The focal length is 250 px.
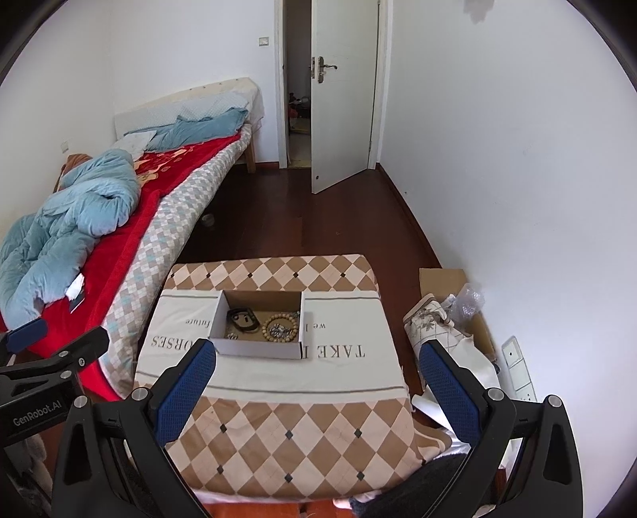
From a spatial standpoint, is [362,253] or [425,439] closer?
[425,439]

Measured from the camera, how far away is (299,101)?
393.7 centimetres

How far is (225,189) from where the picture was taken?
6.371ft

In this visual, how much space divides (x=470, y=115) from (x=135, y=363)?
1.484 metres

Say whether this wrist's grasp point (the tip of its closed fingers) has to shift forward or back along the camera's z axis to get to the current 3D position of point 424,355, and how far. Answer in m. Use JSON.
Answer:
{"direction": "back", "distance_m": 0.027}

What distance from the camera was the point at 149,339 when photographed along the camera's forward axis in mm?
472

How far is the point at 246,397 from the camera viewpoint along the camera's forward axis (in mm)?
405

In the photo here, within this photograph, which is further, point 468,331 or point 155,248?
point 468,331

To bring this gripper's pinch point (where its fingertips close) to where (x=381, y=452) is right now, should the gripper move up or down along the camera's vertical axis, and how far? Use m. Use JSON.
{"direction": "down", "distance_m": 0.279}

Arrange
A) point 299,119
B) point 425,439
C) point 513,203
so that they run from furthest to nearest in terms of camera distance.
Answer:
1. point 299,119
2. point 513,203
3. point 425,439

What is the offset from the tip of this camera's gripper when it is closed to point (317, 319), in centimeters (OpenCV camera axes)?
(0.1, 7.1, 40.5)

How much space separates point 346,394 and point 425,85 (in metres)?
1.598

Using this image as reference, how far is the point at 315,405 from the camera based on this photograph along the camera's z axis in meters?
0.399

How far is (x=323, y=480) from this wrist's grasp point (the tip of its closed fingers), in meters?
0.355

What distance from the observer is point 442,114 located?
0.967 metres

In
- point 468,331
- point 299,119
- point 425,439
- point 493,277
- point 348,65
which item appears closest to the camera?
point 425,439

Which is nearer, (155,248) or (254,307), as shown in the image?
(254,307)

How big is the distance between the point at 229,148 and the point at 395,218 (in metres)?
1.222

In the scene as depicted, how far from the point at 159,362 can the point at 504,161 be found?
120.0 centimetres

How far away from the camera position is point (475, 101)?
69.0cm

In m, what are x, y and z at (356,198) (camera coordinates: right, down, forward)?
(0.302, -0.560, 1.825)

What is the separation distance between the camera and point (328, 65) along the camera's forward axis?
118.5cm

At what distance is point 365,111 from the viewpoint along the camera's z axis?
1.749m

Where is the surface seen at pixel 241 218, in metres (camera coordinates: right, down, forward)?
(-0.520, -0.363, 1.612)

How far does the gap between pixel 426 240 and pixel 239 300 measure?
1.190 meters

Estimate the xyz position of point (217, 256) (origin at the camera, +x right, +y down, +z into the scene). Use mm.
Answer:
(-577, -82, 1340)

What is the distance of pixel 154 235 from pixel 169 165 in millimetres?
800
